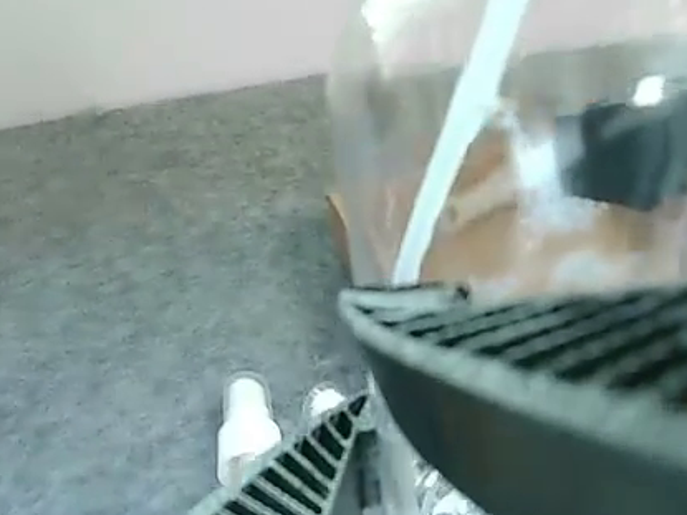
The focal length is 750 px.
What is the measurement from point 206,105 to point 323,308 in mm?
180

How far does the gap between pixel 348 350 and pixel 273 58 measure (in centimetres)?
23.3

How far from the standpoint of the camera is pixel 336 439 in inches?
4.53

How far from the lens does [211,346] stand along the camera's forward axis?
0.312 metres

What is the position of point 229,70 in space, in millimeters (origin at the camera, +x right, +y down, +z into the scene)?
(-68, -113, 469)

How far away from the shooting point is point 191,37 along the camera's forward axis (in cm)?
45.1

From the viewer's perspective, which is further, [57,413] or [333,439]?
[57,413]

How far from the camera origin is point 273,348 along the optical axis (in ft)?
1.014

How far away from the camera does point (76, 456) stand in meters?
0.280

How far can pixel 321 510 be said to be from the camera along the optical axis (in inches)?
3.97

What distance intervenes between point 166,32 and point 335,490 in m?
0.391

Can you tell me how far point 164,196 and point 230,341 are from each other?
0.108 m

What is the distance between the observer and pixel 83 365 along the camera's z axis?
1.024 ft

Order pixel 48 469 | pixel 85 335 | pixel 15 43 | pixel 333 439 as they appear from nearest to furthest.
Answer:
pixel 333 439
pixel 48 469
pixel 85 335
pixel 15 43

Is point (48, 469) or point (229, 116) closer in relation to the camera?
point (48, 469)

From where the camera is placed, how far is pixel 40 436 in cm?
28.6

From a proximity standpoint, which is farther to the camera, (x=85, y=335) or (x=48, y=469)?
(x=85, y=335)

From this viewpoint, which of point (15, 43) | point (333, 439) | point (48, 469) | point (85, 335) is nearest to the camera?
point (333, 439)

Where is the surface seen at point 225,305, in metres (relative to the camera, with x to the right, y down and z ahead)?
(-0.051, 0.021, 0.328)

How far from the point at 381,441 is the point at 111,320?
0.232 m

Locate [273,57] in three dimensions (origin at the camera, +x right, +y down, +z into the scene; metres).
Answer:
(-0.042, -0.122, 0.469)

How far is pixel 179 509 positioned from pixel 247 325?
8.4cm

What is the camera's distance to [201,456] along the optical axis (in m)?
0.275
